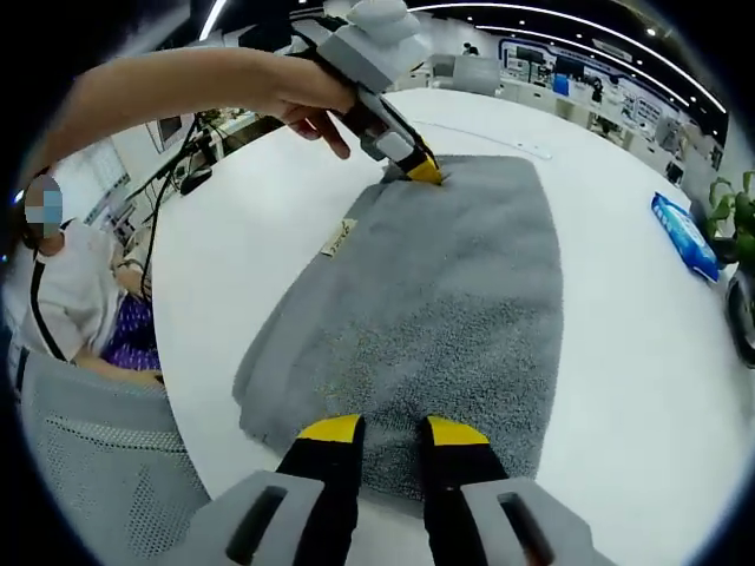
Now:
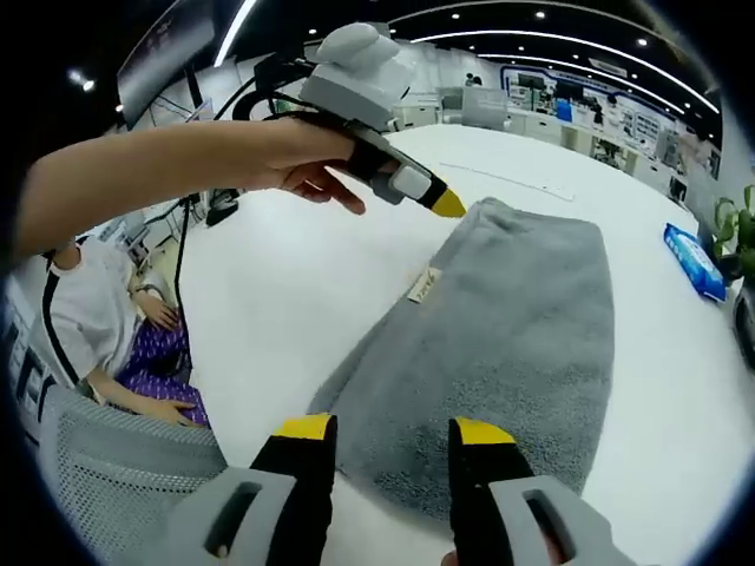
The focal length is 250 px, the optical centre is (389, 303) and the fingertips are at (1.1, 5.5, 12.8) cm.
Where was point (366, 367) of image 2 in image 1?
[283, 328]
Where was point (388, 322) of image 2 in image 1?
[304, 278]
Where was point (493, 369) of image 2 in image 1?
[416, 317]
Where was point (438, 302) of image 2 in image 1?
[352, 252]
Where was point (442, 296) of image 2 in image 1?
[356, 245]
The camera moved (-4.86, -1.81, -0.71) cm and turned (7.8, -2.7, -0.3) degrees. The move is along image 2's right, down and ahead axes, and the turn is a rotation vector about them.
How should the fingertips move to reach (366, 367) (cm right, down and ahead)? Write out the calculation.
Match in image 1: (283, 328)
Lens distortion: too large to triangulate
Estimated depth ≈ 17.2 cm
Right of the camera = (x - centre x) * depth / focal length = (366 - 389) * 17.2 / 250 = -1.6 cm
Down from the camera = (y - centre y) * depth / focal length = (367 - 303) * 17.2 / 250 = 4.4 cm
Offset = (right, down, depth) - fingertips = (-1.6, 4.4, 17.2) - (1.1, 5.5, 12.8) = (-2.7, -1.1, 4.4) cm
Between the fingers? no
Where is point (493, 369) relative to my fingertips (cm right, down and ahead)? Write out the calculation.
Match in image 1: (416, 317)
Lens distortion: too large to triangulate
Estimated depth ≈ 15.3 cm
Right of the camera ≈ 7.0 cm
Down from the camera ≈ 4.5 cm
Offset = (right, down, depth) - fingertips = (7.0, 4.5, 15.3) - (1.1, 5.5, 12.8) = (5.9, -1.0, 2.5) cm
Between the fingers? no
